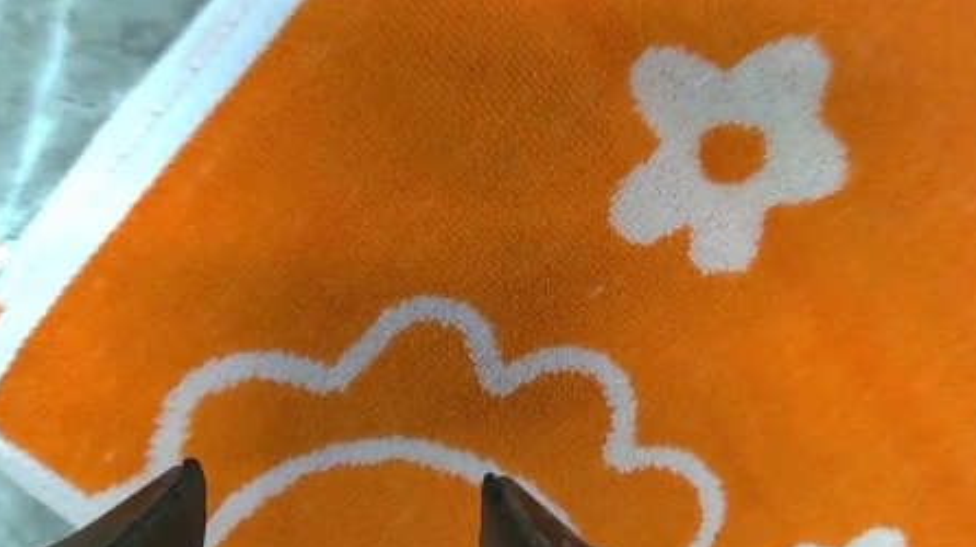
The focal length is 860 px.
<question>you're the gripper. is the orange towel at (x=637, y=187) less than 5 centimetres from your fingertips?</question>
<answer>No.</answer>
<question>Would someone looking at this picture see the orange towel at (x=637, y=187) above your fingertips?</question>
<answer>Yes.</answer>
